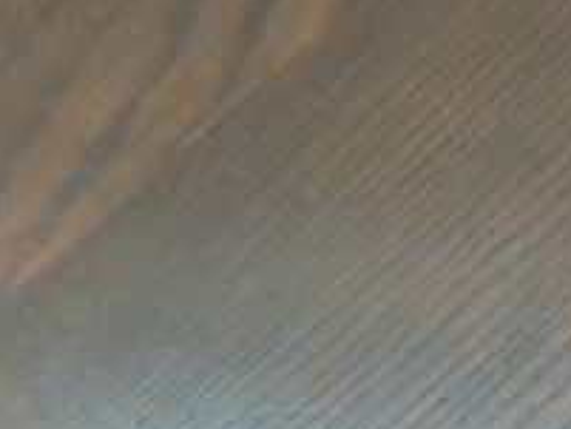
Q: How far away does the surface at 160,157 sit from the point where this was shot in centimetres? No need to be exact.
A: 30
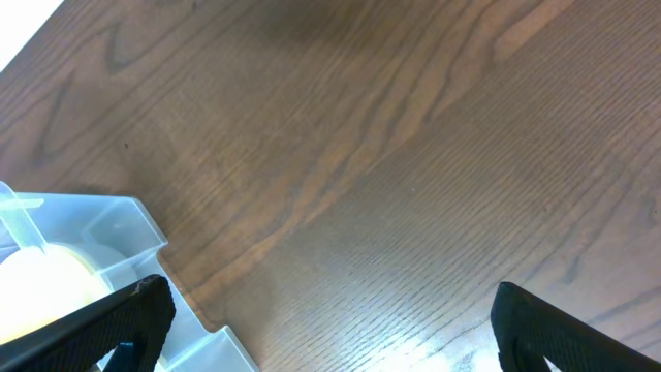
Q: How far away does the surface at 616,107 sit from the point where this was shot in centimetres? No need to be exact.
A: 27
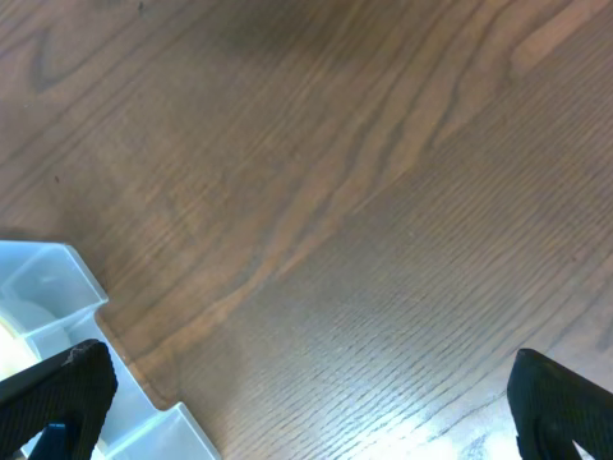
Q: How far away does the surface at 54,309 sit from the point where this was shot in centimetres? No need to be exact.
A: 34
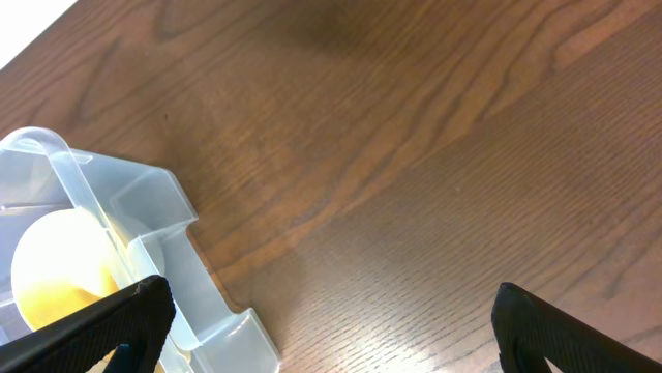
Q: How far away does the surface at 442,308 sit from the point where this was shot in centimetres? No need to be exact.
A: 30
